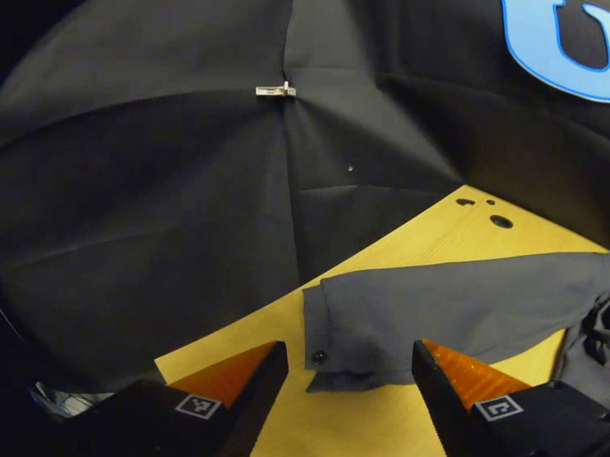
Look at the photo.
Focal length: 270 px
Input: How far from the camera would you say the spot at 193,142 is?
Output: 518 mm.
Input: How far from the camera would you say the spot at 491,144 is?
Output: 447 mm.
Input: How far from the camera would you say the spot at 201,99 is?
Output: 477 mm.
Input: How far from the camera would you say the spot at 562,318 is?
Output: 185 mm.
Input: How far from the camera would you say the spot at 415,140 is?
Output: 581 mm.
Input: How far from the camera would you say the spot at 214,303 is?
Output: 689 mm.
